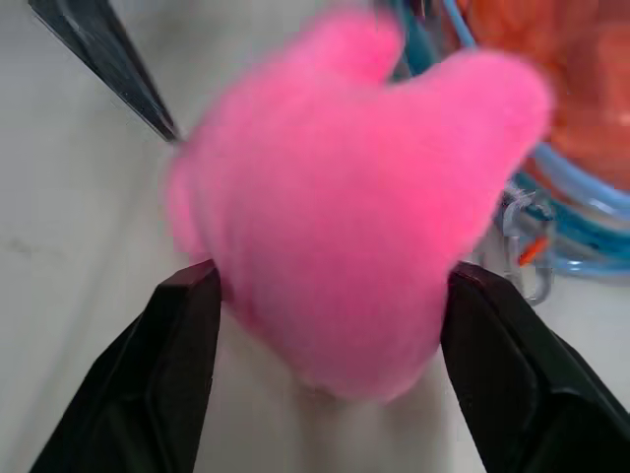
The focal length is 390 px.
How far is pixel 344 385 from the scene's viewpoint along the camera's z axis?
0.297 ft

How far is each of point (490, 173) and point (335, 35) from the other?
50 millimetres

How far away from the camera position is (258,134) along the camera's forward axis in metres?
0.085

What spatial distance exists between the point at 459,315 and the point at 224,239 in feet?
0.171

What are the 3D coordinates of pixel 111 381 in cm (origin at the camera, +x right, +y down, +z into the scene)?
(-3.1, 2.3, 6.1)

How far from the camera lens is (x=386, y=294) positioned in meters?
0.077

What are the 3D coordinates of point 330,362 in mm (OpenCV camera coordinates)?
(4, 27, 84)

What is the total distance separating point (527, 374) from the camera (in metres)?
0.060

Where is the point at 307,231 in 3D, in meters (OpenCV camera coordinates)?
(0.000, -0.001, 0.077)

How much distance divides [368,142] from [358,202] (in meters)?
0.013

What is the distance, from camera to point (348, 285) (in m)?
0.077

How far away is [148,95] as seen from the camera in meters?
0.086

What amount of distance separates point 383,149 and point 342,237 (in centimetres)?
2.0

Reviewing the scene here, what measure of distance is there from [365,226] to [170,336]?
40 millimetres

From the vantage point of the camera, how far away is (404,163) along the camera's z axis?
77mm

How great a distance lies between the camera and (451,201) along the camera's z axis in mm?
78

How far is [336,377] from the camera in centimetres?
8.8

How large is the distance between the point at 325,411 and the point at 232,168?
0.246ft
